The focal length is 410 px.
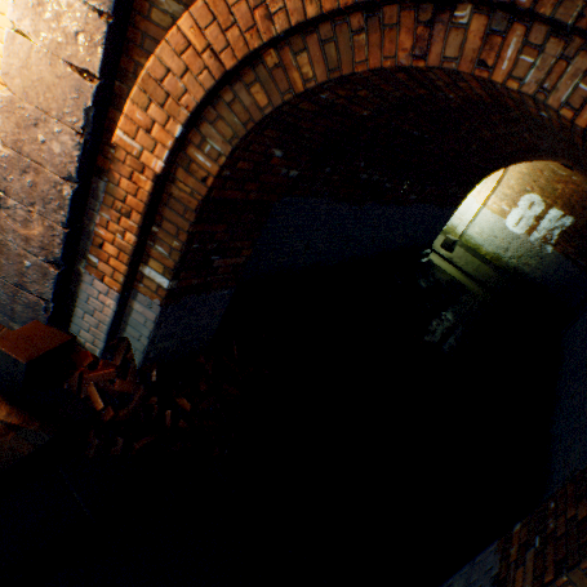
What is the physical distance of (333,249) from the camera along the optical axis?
7.30 m

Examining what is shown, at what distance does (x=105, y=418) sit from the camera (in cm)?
390

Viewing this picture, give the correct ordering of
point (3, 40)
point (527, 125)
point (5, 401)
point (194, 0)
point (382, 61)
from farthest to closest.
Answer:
point (527, 125) > point (5, 401) > point (3, 40) > point (194, 0) > point (382, 61)

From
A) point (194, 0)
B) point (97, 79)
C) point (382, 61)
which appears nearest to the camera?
point (382, 61)

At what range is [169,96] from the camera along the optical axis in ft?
9.16

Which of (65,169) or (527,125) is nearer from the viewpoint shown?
(65,169)

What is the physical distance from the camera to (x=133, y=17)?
9.32ft

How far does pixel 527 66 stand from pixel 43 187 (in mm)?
3332

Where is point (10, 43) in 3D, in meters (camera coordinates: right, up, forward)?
(-1.83, 1.65, 2.95)

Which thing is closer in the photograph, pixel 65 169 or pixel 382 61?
pixel 382 61

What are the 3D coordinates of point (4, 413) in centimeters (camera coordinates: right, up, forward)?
(-233, -98, 365)

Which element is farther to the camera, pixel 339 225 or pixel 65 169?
pixel 339 225

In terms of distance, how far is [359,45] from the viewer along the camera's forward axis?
7.68ft

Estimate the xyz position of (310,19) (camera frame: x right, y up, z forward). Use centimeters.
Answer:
(11, 152, 231)

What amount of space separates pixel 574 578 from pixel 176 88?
3.67 metres

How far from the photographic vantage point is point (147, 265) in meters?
3.57

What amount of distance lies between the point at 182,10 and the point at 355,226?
4989mm

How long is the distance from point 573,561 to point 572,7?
2744 mm

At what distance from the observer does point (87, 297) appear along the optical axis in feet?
12.2

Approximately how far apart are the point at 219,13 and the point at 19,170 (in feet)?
6.38

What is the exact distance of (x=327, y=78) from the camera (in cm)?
249

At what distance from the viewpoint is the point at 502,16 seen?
194 cm

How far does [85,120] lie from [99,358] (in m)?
2.02
